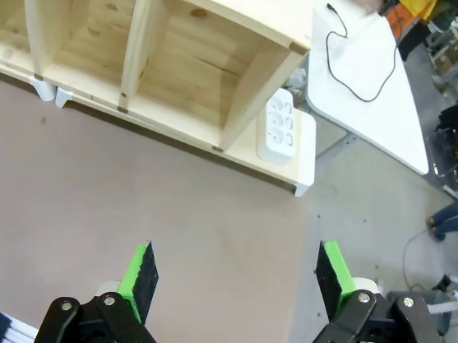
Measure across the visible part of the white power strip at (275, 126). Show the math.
Actual size ≈ 8.0 cm
Opposite edges: (257, 126), (294, 126)
Size in pixels = 294 - 257 = 37 px
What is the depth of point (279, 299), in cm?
54.1
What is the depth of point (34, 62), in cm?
42.8
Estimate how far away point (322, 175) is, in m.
1.987
